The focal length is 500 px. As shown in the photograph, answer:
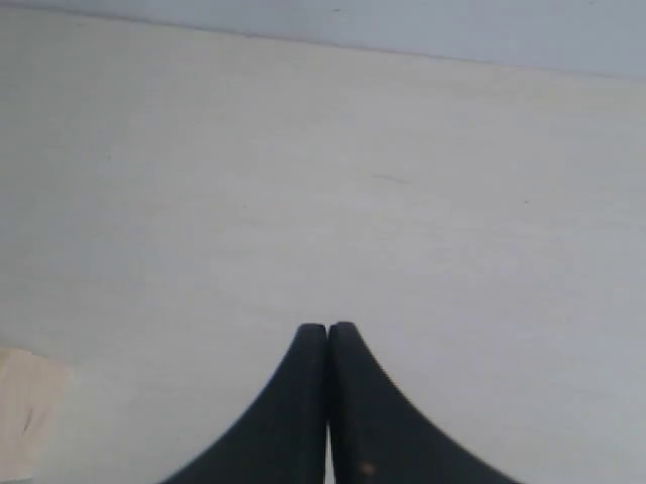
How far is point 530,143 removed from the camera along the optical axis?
0.458 meters

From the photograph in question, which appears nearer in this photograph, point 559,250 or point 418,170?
point 559,250

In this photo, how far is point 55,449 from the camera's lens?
370 millimetres

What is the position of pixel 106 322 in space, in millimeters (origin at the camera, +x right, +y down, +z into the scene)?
(-175, 81, 407)

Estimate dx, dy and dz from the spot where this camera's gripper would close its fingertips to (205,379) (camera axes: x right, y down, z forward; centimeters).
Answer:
(-9.1, 8.7, 26.5)

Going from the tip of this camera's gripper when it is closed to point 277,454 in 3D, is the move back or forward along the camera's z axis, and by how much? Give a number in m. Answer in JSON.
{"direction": "back", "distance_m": 0.053}

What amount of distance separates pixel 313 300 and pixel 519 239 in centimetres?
18.0

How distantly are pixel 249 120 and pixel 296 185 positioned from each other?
0.087 metres

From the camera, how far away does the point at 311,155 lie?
463 millimetres

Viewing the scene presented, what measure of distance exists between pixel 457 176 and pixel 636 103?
0.621 ft

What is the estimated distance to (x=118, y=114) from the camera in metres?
0.492

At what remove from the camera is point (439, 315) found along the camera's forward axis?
39.7 centimetres

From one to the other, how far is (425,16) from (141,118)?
0.954ft

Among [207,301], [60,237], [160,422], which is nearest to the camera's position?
[160,422]

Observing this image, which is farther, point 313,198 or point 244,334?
point 313,198

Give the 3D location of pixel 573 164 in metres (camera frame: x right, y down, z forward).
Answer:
(0.225, -0.052, 0.447)

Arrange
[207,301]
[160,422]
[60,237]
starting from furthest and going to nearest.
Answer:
[60,237] → [207,301] → [160,422]

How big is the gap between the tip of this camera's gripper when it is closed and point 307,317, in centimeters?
28.4

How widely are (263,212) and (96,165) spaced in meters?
0.167

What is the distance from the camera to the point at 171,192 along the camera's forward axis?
45.3 cm

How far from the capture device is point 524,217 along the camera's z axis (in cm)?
42.8

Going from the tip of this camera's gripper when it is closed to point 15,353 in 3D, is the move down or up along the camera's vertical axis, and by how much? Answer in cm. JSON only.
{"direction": "down", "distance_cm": 5.1}

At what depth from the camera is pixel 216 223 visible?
43.8 cm

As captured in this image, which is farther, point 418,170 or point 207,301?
point 418,170

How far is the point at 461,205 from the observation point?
43.5cm

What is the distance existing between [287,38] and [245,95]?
84 millimetres

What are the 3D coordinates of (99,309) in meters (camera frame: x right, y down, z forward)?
(-0.183, 0.071, 0.412)
